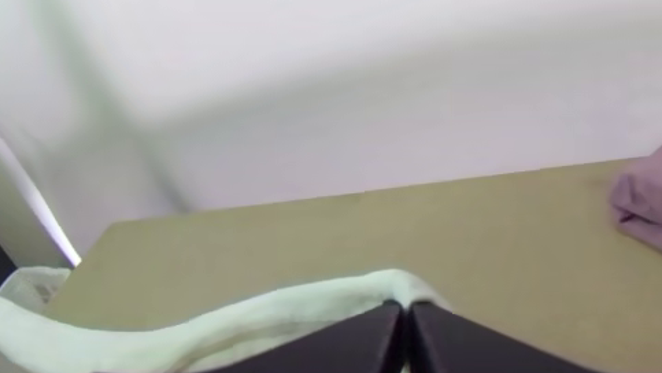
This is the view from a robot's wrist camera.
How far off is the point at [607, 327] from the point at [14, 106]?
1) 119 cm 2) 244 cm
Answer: 1
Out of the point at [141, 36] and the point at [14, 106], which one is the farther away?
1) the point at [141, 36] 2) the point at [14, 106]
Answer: 2
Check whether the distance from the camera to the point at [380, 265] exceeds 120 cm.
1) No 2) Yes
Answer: 1
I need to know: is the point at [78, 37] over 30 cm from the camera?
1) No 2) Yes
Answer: 2
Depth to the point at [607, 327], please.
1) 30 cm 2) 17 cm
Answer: 1
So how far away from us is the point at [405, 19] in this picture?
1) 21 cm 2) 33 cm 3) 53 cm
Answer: 3
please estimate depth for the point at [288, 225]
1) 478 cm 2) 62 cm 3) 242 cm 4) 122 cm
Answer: 2
